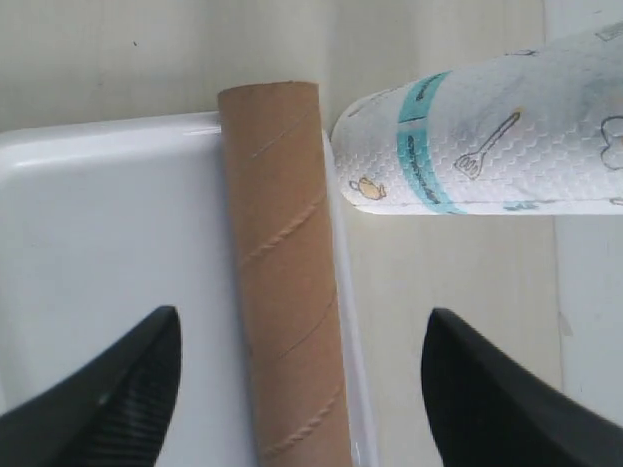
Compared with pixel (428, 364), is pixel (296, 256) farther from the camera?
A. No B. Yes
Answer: B
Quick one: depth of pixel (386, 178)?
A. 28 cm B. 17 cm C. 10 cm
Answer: A
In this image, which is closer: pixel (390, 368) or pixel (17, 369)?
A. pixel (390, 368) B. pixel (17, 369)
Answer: B
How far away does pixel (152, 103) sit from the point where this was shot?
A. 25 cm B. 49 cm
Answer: A
